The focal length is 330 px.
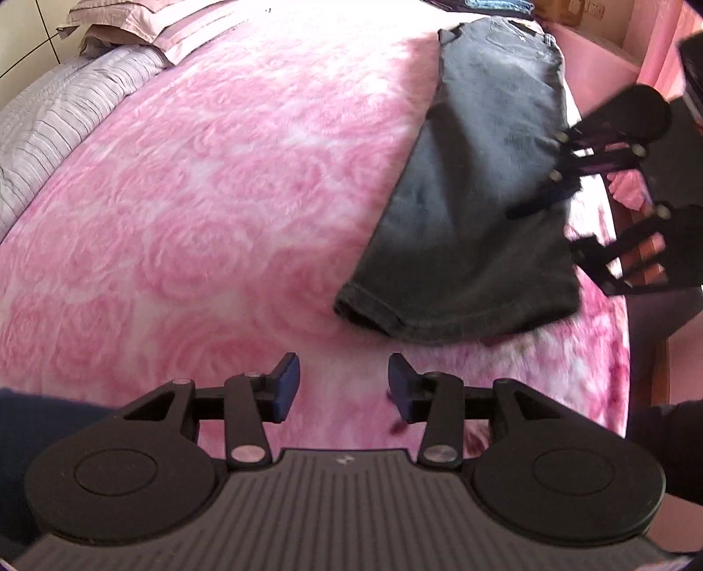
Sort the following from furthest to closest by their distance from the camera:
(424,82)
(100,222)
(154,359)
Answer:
(424,82), (100,222), (154,359)

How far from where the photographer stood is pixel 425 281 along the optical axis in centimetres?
21.4

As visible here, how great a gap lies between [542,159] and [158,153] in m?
0.428

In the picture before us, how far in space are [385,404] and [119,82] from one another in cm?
63.5

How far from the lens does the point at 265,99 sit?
0.359 metres

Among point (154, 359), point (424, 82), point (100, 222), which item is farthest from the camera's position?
point (424, 82)

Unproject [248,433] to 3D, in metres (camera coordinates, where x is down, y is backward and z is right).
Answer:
(0.033, -0.067, -0.022)

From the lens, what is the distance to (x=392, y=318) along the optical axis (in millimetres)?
199

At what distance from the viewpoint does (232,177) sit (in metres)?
0.285

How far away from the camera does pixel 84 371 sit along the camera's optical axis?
0.635 feet

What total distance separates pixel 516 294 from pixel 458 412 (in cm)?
15.1

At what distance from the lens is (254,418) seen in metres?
0.073

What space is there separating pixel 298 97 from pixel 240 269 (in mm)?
255

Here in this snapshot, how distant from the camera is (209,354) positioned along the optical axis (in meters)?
0.198

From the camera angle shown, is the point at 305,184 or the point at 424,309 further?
the point at 305,184

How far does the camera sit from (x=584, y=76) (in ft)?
2.576

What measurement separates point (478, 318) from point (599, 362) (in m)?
0.099

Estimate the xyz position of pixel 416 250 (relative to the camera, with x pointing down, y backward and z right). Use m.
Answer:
(-0.025, -0.224, 0.049)

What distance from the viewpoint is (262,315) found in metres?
0.210

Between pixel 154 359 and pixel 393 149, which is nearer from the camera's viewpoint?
pixel 154 359

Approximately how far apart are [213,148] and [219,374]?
0.813ft

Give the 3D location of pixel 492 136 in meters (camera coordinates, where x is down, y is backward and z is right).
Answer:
(-0.155, -0.289, 0.151)

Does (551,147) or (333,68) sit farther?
(333,68)
